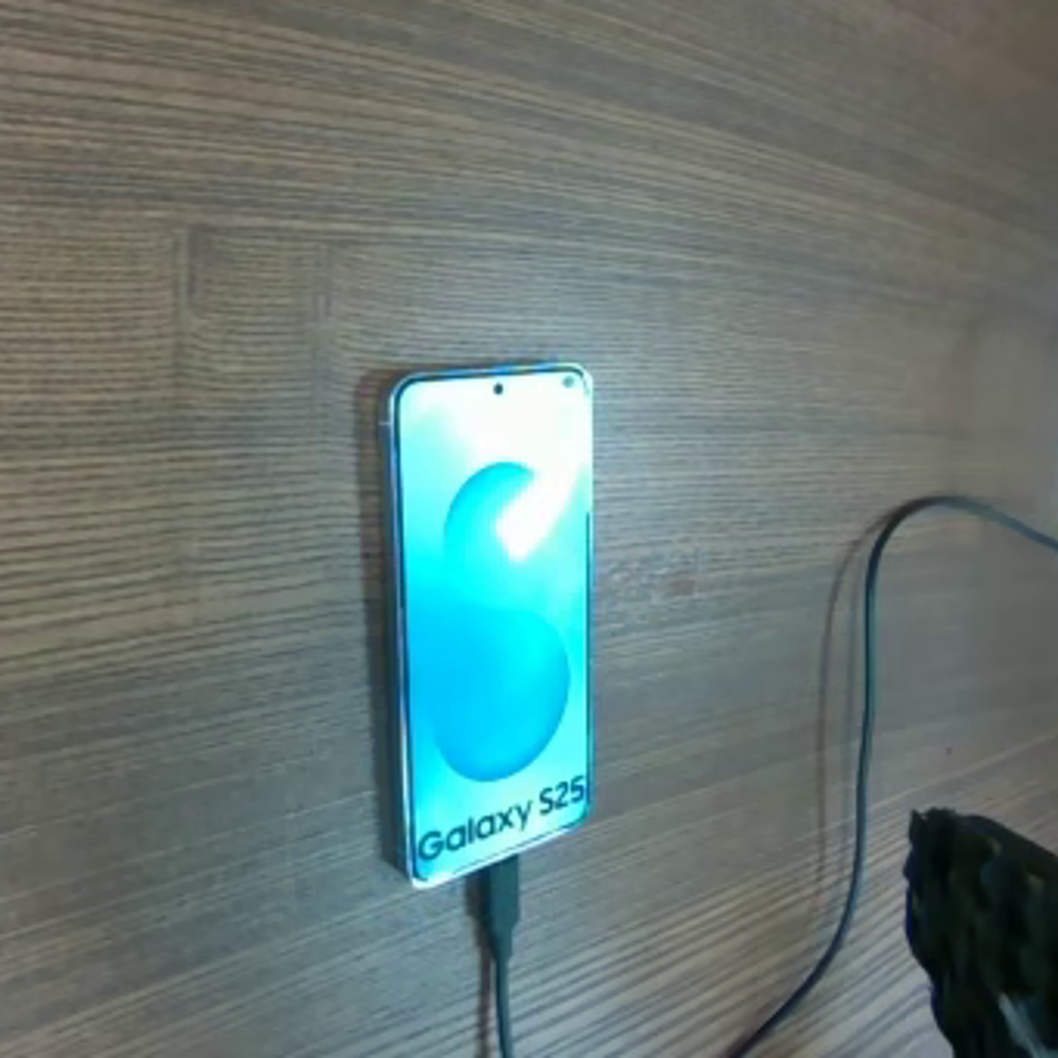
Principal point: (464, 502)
Report the vector from the camera to the phone as three numbers in millimetres, with axes x right, y down, z forward.
Answer: (8, -21, 278)
